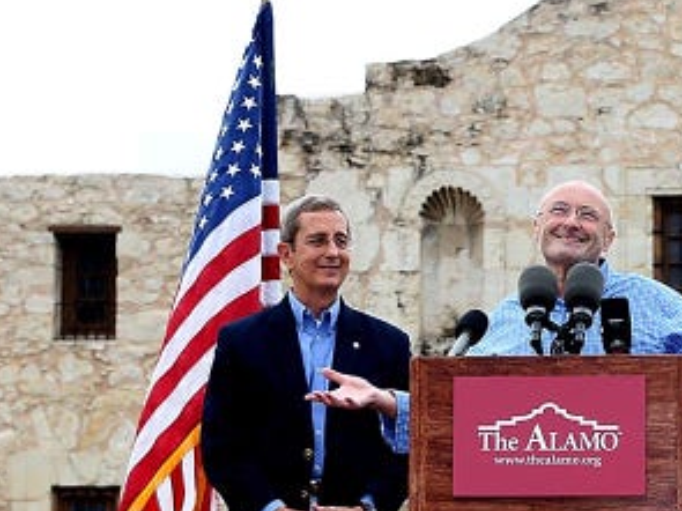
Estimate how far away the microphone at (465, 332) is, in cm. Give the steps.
Opposite edges: (474, 308), (461, 355)
Actual size across the line of sight: about 14.1 cm
Size in pixels = sqrt((474 - 461)^2 + (355 - 308)^2) = 49 px
Focal length: about 2140 px
Depth = focal length * actual size / size in pixels = 2140 * 14.1 / 49 = 615.8 cm
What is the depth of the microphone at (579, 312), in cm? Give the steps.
Opposite edges: (585, 262), (579, 353)
Actual size across the line of sight: about 23.9 cm
Size in pixels = sqrt((585 - 579)^2 + (353 - 262)^2) = 91 px
Depth = focal length * actual size / size in pixels = 2140 * 23.9 / 91 = 562.0 cm
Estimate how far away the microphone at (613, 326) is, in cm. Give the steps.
Opposite edges: (614, 297), (618, 354)
Actual size across the line of sight: about 15.2 cm
Size in pixels = sqrt((618 - 614)^2 + (354 - 297)^2) = 57 px
Depth = focal length * actual size / size in pixels = 2140 * 15.2 / 57 = 570.7 cm
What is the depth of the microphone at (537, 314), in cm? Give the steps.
Opposite edges: (538, 264), (538, 354)
Actual size across the line of sight: about 23.6 cm
Size in pixels = 354 - 264 = 90 px
Depth = focal length * actual size / size in pixels = 2140 * 23.6 / 90 = 561.2 cm
